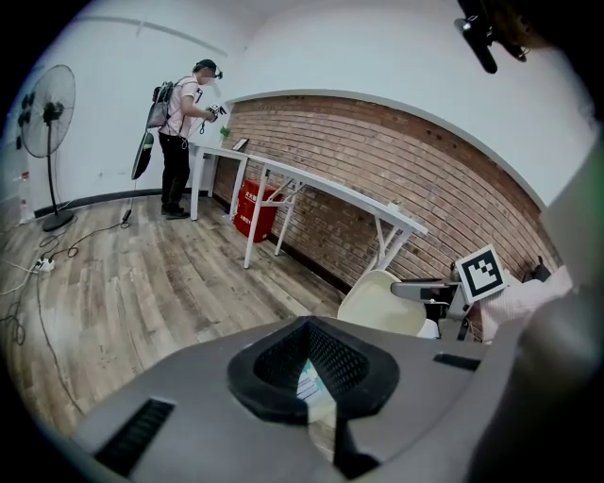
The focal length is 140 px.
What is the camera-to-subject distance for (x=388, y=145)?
75.4 cm

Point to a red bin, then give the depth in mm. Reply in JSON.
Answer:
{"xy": [267, 221], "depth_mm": 1307}

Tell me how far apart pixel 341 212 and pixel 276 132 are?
1014 mm

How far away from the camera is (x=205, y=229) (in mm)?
1195

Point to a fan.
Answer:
(47, 124)

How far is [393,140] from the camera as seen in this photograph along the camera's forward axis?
72.7 centimetres

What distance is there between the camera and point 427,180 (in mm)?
684

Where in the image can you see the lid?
(382, 302)

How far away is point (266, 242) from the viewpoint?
1400 millimetres

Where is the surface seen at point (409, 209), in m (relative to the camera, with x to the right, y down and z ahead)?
(0.679, -0.217, 0.786)

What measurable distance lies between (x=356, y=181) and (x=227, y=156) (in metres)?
1.229

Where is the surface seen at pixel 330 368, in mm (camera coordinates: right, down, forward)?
(17, 82, 74)

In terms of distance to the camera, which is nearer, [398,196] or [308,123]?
[398,196]

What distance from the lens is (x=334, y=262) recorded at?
3.756ft

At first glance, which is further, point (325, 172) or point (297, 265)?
point (297, 265)

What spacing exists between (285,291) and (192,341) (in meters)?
0.617

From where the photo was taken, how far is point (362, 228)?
975 mm

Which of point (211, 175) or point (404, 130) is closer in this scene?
point (404, 130)

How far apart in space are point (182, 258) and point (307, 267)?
1.001m

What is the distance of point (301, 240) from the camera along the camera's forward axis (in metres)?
1.265
